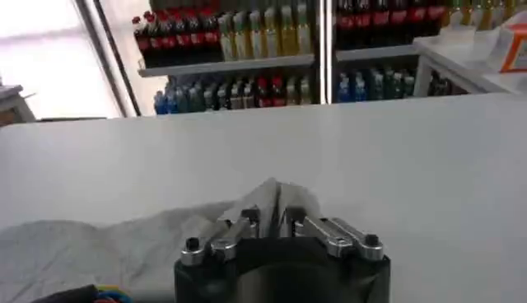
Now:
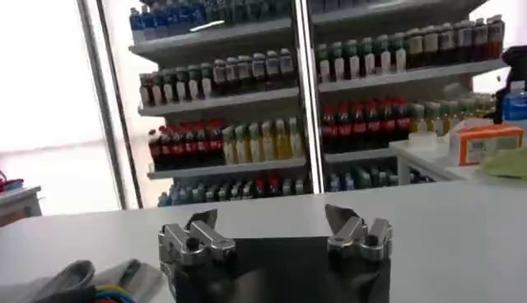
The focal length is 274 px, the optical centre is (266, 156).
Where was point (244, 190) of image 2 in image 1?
[245, 90]
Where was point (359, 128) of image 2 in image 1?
[380, 19]
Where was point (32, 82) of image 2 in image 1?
out of view
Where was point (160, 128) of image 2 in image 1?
[146, 15]
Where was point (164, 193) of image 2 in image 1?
[159, 92]
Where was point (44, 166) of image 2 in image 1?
[25, 59]
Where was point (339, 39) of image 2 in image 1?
out of view
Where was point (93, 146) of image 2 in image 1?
[75, 36]
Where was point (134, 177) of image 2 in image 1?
[123, 73]
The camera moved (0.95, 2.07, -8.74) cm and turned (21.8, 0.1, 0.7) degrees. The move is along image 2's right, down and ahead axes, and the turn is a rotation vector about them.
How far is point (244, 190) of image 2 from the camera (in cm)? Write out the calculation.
In image 1: (245, 90)
Lens distortion: small
Without the rotation = (245, 90) rotated by (-21.8, -0.1, -0.7) degrees = (245, 196)
Shift in y = 196 − 190 = 6 px, too small to triangulate
Depth ≈ 147.8 cm
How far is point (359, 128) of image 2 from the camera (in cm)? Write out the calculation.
In image 1: (380, 19)
Lens distortion: small
Without the rotation = (380, 19) rotated by (-21.8, -0.1, -0.7) degrees = (367, 132)
Shift in x = 367 − 359 = 8 px, too small to triangulate
Depth ≈ 136.6 cm
